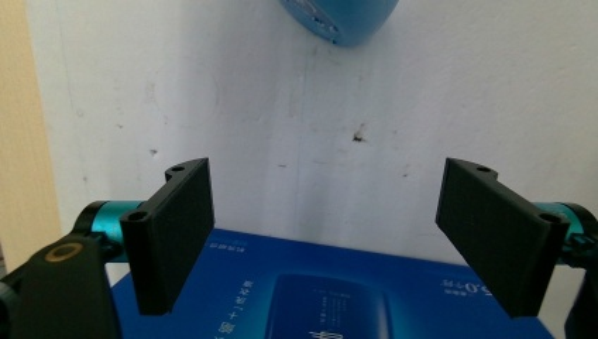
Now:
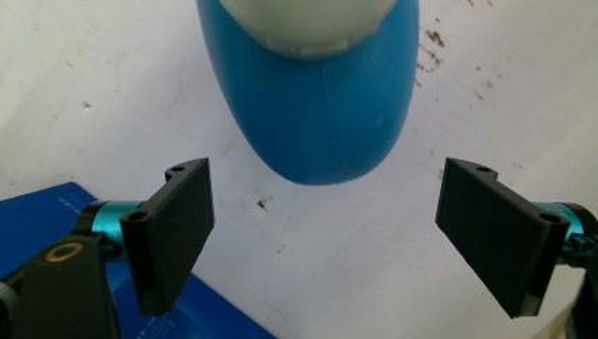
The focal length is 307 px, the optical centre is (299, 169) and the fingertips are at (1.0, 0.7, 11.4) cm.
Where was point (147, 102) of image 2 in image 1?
[196, 113]
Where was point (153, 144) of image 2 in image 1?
[225, 148]
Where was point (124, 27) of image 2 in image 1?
[137, 61]
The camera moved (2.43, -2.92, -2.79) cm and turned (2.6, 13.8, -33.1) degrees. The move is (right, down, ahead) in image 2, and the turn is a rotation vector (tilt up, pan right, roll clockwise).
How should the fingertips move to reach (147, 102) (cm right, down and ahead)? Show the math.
In image 1: (196, 113)
Lens distortion: small
With the camera's turn undone = (196, 113) rotated by (-2.6, -13.8, 33.1) degrees = (161, 49)
Parallax in y = 49 - 102 = -53 px
Pixels from centre = 49 - 169 = -120 px
Depth = (focal length * move down - pixels from centre * move ahead) / parallax = (307 * (-2.92) - (-120) * (-2.79)) / (-53) = (-896.44 - 334.8) / (-53) = -1231.24 / (-53) = 23.2 cm
Right of the camera = (x - centre x) * depth / focal length = (147 - 299) * 23.2 / 307 = -11.5 cm
Down from the camera = (y - centre y) * depth / focal length = (102 - 169) * 23.2 / 307 = -5.1 cm
Offset = (right, down, depth) - fingertips = (-11.5, -5.1, 23.2) - (1.0, 0.7, 11.4) = (-12.5, -5.8, 11.8) cm
Between the fingers? no
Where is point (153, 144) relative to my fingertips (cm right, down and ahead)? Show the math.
In image 1: (225, 148)
Lens distortion: small
With the camera's turn undone = (225, 148) rotated by (-2.6, -13.8, 33.1) degrees = (168, 98)
Parallax in y = 98 - 144 = -46 px
Pixels from centre = 98 - 169 = -71 px
Depth = (focal length * move down - pixels from centre * move ahead) / parallax = (307 * (-2.92) - (-71) * (-2.79)) / (-46) = (-896.44 - 198.09) / (-46) = -1094.53 / (-46) = 23.8 cm
Right of the camera = (x - centre x) * depth / focal length = (153 - 299) * 23.8 / 307 = -11.3 cm
Down from the camera = (y - centre y) * depth / focal length = (144 - 169) * 23.8 / 307 = -1.9 cm
Offset = (right, down, depth) - fingertips = (-11.3, -1.9, 23.8) - (1.0, 0.7, 11.4) = (-12.3, -2.6, 12.4) cm
Between the fingers? no
